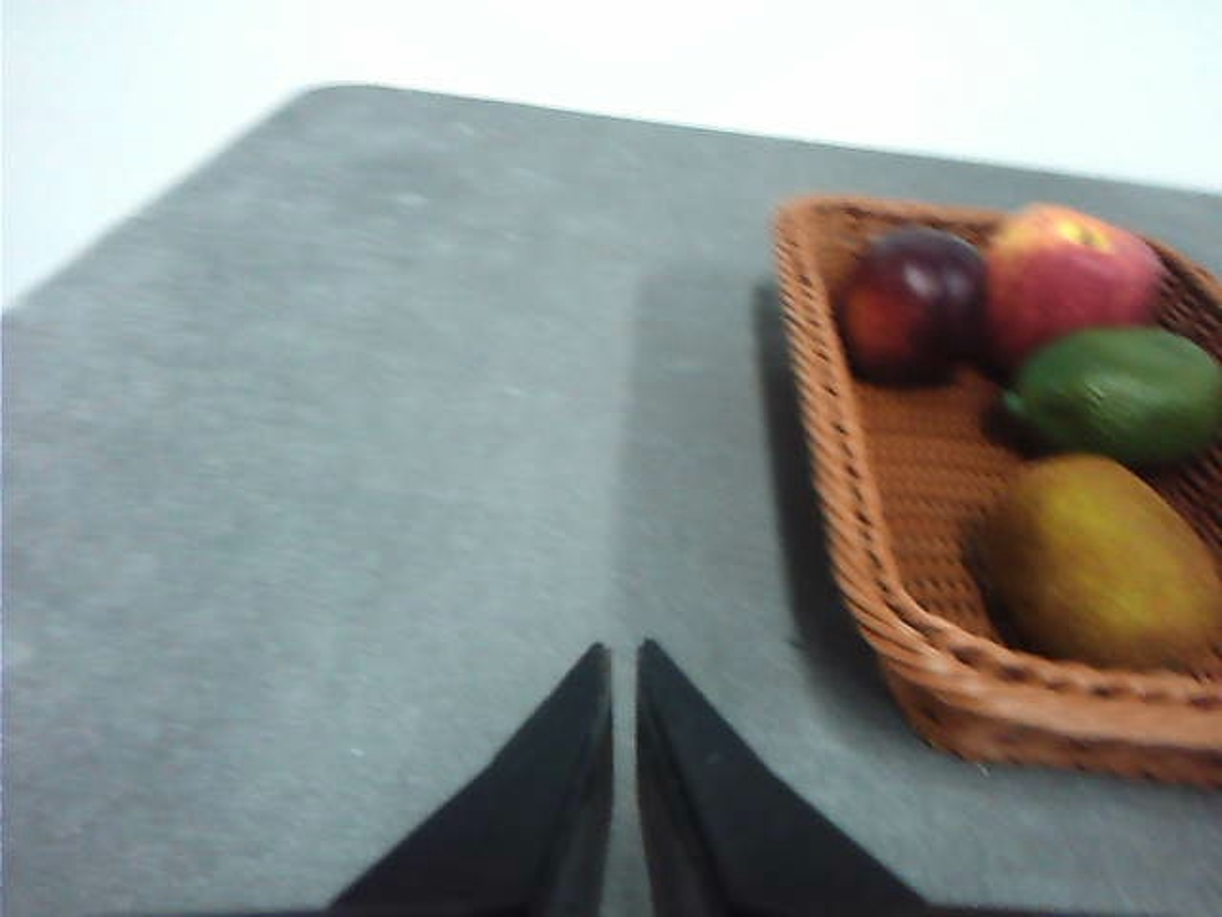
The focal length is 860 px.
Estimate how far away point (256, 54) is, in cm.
66.4
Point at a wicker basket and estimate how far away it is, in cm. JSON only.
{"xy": [860, 554], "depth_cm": 22.2}
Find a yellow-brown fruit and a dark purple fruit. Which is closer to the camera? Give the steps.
Yellow-brown fruit: at (1098, 558), depth: about 24.2 cm
Dark purple fruit: at (915, 304), depth: about 35.3 cm
Comparison: 24.2 < 35.3
Answer: yellow-brown fruit
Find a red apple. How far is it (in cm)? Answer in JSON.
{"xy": [1068, 277], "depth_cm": 35.2}
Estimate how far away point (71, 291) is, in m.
0.396
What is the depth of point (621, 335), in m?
0.417
